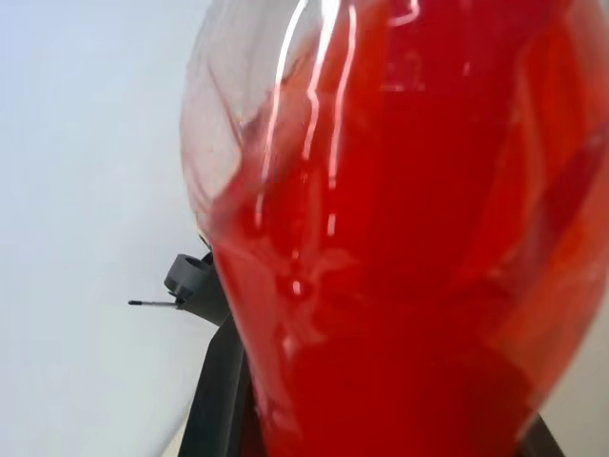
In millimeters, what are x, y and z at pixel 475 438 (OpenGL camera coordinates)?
(24, -30, -53)

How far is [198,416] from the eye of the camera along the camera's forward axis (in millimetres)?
62

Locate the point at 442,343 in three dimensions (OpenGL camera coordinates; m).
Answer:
(0.022, -0.018, -0.061)

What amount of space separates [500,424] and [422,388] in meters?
0.014

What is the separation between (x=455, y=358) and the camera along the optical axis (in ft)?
0.195

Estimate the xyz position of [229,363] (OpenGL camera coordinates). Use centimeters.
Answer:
(-1.3, -2.3, -6.4)

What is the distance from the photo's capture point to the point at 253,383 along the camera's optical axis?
63 mm

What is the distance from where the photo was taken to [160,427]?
0.532 m

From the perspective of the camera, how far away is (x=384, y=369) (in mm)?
55

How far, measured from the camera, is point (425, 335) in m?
0.061

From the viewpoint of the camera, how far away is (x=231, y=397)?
0.062 m

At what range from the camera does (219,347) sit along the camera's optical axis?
6.8 centimetres

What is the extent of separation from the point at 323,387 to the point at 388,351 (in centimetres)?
1.1

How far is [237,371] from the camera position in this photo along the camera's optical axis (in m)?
0.063

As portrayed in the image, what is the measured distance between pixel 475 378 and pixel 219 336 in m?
0.044
